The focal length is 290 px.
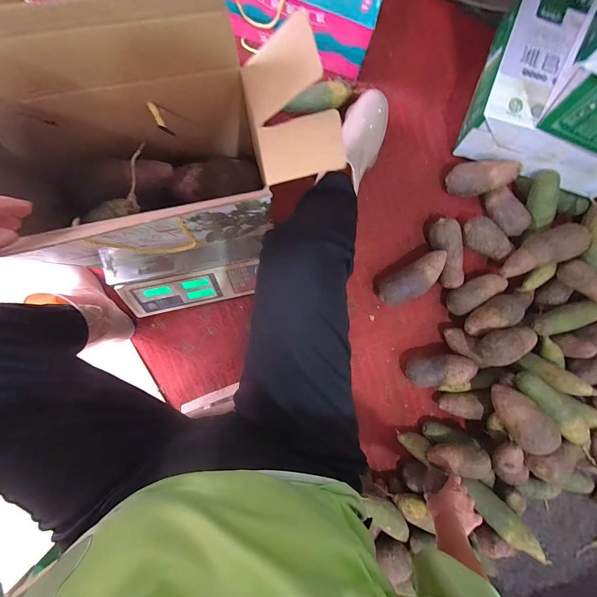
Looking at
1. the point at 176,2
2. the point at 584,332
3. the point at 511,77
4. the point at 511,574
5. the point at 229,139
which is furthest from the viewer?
the point at 511,574

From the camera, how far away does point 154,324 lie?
69.6 cm

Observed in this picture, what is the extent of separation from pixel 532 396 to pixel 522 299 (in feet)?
0.744

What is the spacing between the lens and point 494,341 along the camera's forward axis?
1.964 feet

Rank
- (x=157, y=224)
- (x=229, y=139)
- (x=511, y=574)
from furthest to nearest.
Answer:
1. (x=511, y=574)
2. (x=229, y=139)
3. (x=157, y=224)

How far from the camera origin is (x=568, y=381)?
0.598m

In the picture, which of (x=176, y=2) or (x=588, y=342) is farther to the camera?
(x=588, y=342)

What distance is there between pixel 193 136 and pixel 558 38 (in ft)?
2.485

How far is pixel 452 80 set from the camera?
715 mm

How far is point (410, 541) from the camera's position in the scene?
645mm

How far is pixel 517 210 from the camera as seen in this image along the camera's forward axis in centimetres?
66.2

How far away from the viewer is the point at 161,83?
0.344m

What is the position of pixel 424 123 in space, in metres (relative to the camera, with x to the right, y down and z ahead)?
(0.312, -0.426, 0.712)

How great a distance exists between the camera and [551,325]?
0.630 metres

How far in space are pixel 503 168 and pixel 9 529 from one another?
1005 mm

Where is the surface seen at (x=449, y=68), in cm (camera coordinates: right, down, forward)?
(37.0, -56.1, 71.3)

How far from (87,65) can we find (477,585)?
660mm

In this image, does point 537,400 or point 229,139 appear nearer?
point 229,139

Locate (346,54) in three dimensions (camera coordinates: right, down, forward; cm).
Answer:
(10.5, -52.2, 63.4)

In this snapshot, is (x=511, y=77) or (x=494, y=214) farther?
(x=494, y=214)

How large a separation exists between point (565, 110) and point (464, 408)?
25.14 inches

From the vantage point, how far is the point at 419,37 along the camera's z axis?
699mm

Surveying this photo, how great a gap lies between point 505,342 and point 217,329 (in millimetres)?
647
